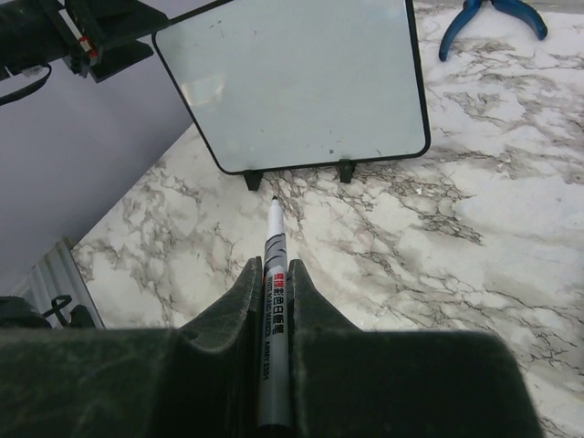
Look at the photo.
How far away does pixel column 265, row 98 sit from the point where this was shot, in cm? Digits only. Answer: 42.1
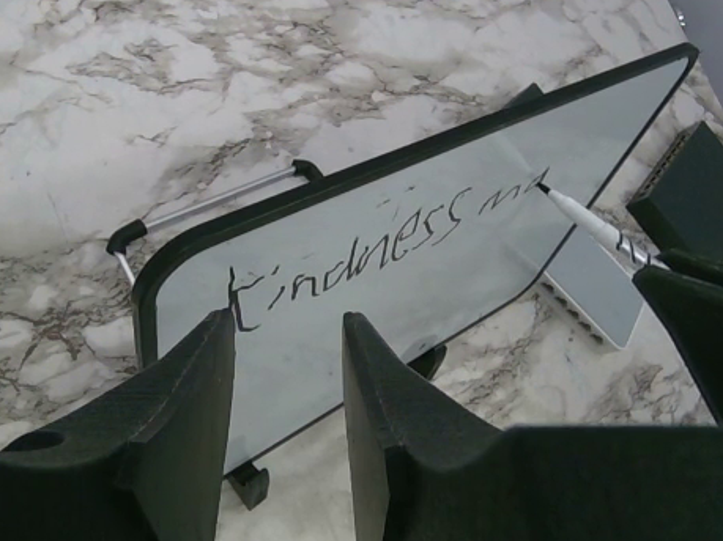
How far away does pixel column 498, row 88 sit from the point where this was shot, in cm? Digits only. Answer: 55.5
